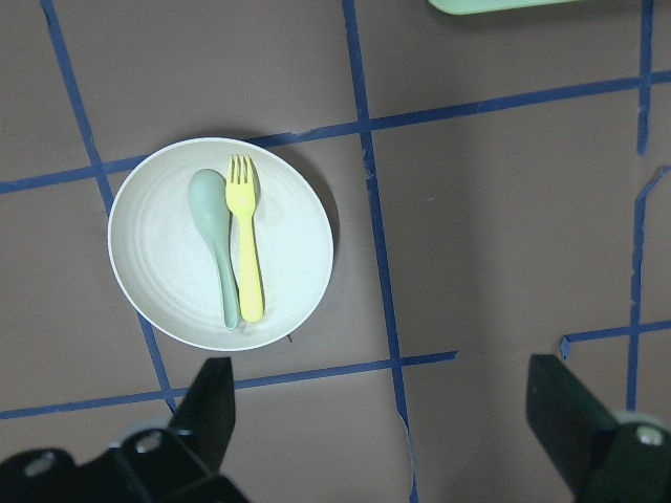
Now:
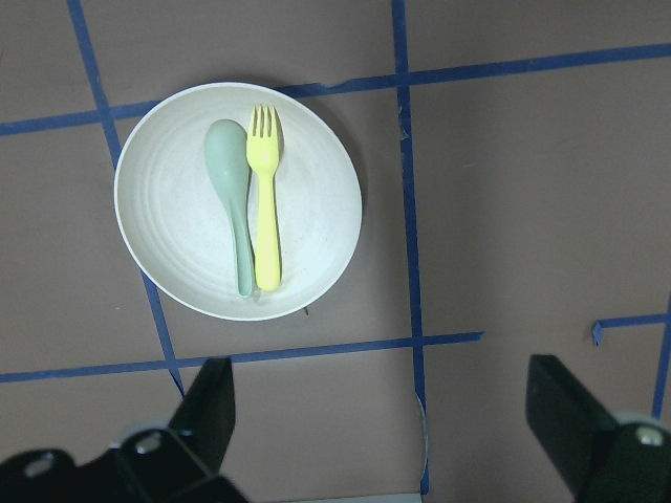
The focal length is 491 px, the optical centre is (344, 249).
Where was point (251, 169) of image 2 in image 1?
[231, 212]
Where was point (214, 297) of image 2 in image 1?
[203, 330]
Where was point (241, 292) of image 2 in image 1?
[228, 325]
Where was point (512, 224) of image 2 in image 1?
[475, 251]
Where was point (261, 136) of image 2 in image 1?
[239, 182]
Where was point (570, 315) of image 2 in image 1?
[538, 332]
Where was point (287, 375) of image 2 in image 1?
[276, 400]
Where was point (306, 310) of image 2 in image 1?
[289, 338]
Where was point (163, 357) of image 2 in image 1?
[159, 388]
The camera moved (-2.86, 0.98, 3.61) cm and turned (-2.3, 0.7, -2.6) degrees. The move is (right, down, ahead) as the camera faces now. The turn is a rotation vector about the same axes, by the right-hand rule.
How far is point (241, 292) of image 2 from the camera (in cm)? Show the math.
Match in image 1: (228, 325)
Lens distortion: small
Without the rotation = (228, 325) rotated by (2.3, -0.7, 2.6) degrees = (219, 300)
Shift in x = 219 - 241 = -22 px
Pixels from centre = 219 - 344 = -125 px
Depth = (focal length * move right - pixels from centre * move ahead) / shift = (491 * (-2.86) - (-125) * 3.61) / (-22) = (-1404.26 - (-451.25)) / (-22) = -953.01 / (-22) = 43.3 cm
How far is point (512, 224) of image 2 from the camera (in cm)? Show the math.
Match in image 1: (475, 251)
Lens distortion: small
Without the rotation = (475, 251) rotated by (2.3, -0.7, 2.6) degrees = (469, 237)
Shift in x = 469 - 512 = -43 px
Pixels from centre = 469 - 344 = 125 px
Depth = (focal length * move right - pixels from centre * move ahead) / shift = (491 * (-2.86) - 125 * 3.61) / (-43) = (-1404.26 - 451.25) / (-43) = -1855.51 / (-43) = 43.2 cm
